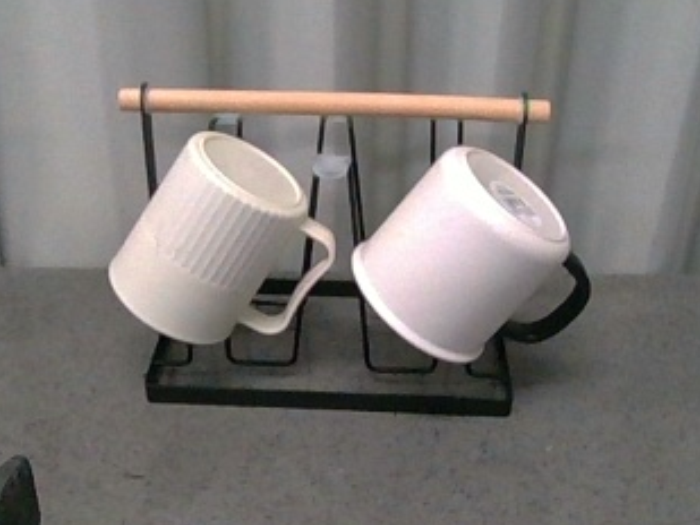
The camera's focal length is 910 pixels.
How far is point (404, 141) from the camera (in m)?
0.608
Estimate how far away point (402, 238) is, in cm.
48.5
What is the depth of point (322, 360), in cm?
59.1
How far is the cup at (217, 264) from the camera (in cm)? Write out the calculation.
Physical size ~ 11.6 cm
Opposite edges: (169, 337), (283, 167)
Apparent size = sqrt((283 - 169)**2 + (337 - 167)**2) = 205 px
Distance = focal length * physical size / apparent size = 910 * 11.6 / 205 = 51.5 cm
